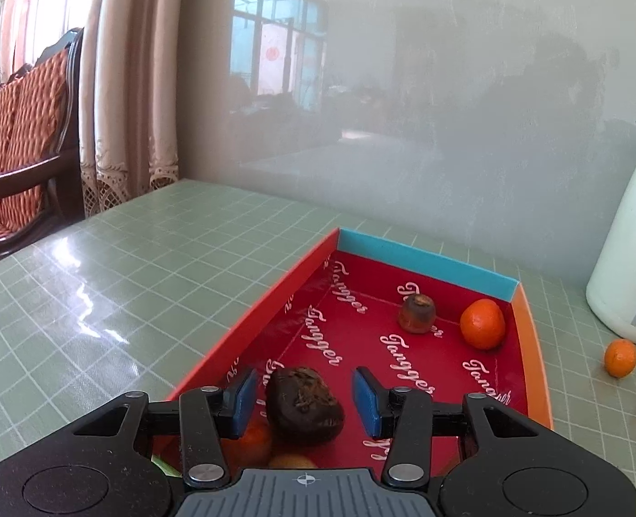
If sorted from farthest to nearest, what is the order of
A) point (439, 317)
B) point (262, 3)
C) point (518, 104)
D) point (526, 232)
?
point (262, 3), point (526, 232), point (518, 104), point (439, 317)

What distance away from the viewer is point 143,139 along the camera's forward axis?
1.902 feet

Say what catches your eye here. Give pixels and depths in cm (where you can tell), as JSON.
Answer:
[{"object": "dark brown fruit", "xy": [304, 406], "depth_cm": 15.2}, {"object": "orange", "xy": [483, 323], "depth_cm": 24.1}, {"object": "small brown fruit", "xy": [417, 312], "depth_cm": 25.9}, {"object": "wooden chair", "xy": [2, 159]}, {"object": "red box", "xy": [530, 342], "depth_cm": 18.8}]

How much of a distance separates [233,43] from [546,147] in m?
0.531

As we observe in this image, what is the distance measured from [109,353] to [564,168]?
0.554m

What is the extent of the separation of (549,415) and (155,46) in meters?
0.724

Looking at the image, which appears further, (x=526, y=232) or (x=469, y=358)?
(x=526, y=232)

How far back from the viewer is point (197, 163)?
0.636m

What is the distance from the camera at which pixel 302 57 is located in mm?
476

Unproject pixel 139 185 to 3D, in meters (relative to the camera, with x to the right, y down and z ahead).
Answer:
(-0.354, -0.153, 0.605)

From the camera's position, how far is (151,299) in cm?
26.8

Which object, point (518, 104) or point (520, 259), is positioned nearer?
point (518, 104)

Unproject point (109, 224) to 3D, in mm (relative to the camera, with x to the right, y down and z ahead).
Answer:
(-278, -51, 394)

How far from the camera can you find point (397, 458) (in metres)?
0.063

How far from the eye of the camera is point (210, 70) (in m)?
0.548

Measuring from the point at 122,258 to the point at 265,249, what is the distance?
0.160m

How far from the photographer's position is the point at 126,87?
50.9 centimetres

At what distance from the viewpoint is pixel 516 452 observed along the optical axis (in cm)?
5.8
